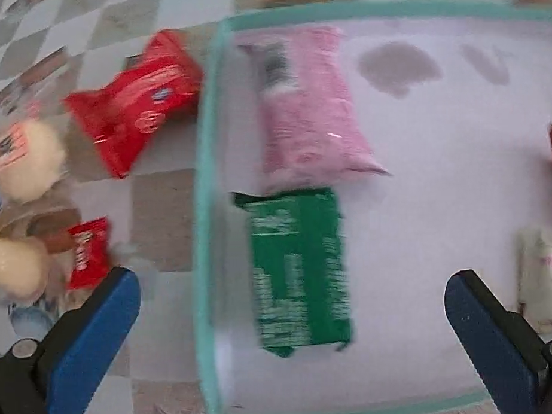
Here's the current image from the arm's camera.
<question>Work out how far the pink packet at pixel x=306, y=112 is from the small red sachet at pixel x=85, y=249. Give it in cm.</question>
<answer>The real-world distance between the pink packet at pixel x=306, y=112 and the small red sachet at pixel x=85, y=249 is approximately 14.6cm.</answer>
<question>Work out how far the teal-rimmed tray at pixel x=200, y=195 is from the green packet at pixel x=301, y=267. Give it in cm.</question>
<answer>The real-world distance between the teal-rimmed tray at pixel x=200, y=195 and the green packet at pixel x=301, y=267 is approximately 6.0cm.</answer>
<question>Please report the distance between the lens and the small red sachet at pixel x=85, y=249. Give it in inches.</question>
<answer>Along the camera's viewing axis, the small red sachet at pixel x=85, y=249 is 7.3in out.</answer>
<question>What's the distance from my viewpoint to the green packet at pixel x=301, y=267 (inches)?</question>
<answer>The camera is separated from the green packet at pixel x=301, y=267 by 6.2in.</answer>
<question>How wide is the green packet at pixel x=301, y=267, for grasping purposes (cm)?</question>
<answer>The green packet at pixel x=301, y=267 is roughly 4.1cm across.</answer>
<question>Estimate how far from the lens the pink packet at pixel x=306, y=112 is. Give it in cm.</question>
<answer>In this image, the depth of the pink packet at pixel x=306, y=112 is roughly 18.1cm.</answer>
